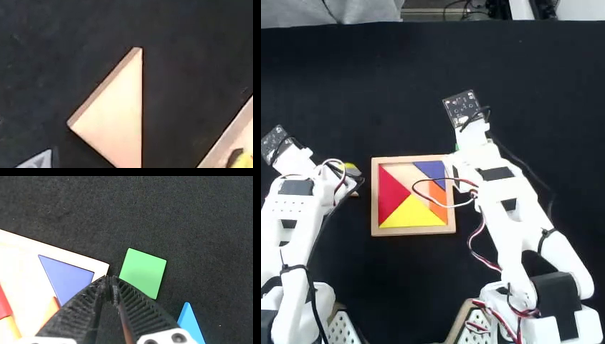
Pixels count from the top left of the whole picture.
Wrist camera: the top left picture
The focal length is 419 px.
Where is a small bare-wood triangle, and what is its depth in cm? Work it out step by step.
Pixel: (113, 119)
Edges: (70, 116), (142, 117)
Apparent size = sqrt((142 - 70)^2 + (117 - 116)^2) = 72 px
Physical size ≈ 2.6 cm
Distance from the camera = focal length * physical size / apparent size = 419 * 2.6 / 72 = 15.1 cm
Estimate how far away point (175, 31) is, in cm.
14.7
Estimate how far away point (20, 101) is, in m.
0.138
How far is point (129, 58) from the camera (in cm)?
14.3
